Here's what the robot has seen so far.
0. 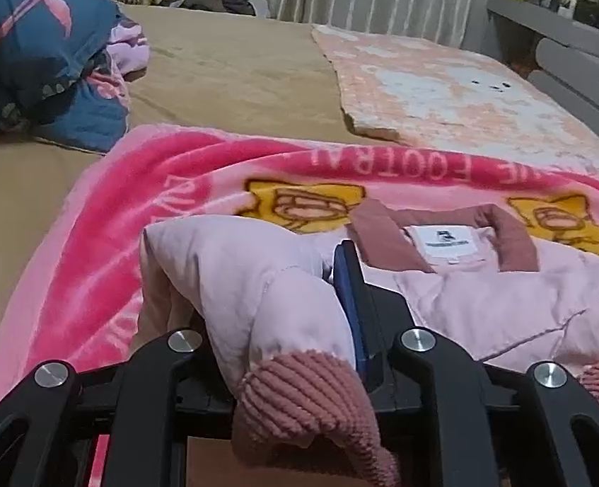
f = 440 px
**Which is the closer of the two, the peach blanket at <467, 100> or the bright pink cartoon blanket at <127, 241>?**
the bright pink cartoon blanket

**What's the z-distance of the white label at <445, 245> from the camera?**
approximately 48.3 centimeters

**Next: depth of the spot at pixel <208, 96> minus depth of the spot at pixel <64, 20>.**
approximately 25.7 centimeters

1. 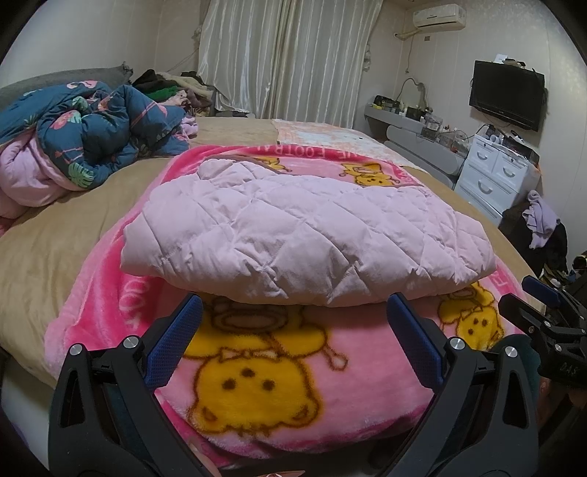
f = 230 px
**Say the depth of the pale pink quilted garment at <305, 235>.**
approximately 24.0 centimeters

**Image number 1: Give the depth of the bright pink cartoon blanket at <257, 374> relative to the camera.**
approximately 20.3 centimeters

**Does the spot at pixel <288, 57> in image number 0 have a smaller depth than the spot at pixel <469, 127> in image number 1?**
yes

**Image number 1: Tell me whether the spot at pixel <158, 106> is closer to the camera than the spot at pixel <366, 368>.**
no

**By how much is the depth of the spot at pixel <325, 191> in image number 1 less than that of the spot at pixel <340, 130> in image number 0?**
43.4 centimeters

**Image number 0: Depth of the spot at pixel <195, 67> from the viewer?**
approximately 92.5 centimeters

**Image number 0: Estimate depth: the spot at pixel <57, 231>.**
approximately 42.1 centimeters

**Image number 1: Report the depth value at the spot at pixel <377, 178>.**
approximately 73.4 centimeters

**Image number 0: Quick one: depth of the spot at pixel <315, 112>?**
approximately 81.4 centimeters

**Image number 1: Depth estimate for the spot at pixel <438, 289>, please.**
approximately 26.0 centimeters

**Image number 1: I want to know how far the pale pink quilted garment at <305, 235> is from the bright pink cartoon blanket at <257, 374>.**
approximately 16.0 centimeters

